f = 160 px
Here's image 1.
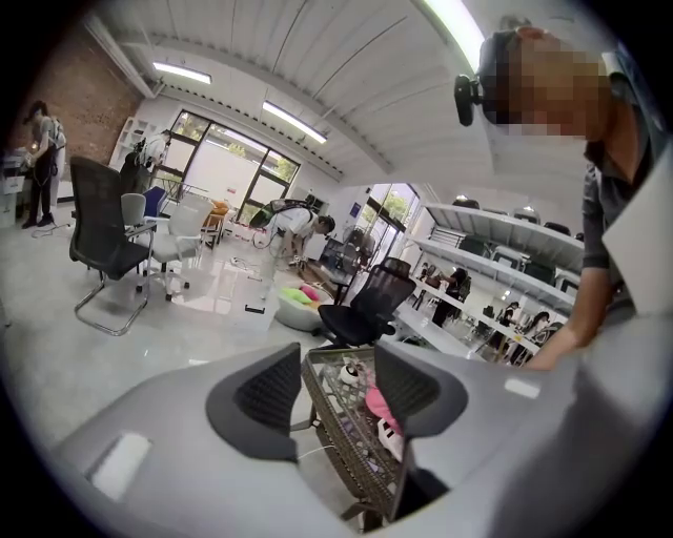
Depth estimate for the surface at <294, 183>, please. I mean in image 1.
3.65 m
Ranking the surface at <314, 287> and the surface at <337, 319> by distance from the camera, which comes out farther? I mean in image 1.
the surface at <314, 287>
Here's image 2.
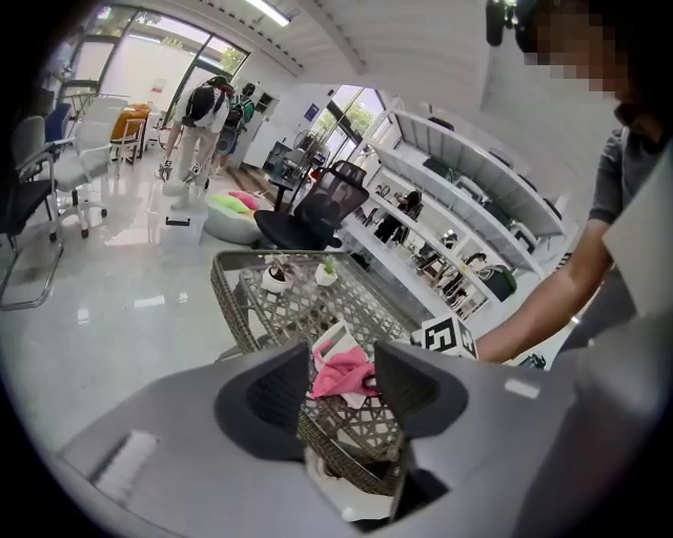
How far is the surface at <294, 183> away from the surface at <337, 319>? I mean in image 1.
3.66 m
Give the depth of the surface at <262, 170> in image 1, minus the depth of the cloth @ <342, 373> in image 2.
3.12 m
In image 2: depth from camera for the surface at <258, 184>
2.51 m
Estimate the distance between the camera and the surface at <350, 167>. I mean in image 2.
1.22 m
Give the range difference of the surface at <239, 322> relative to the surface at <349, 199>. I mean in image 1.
-3.39 m
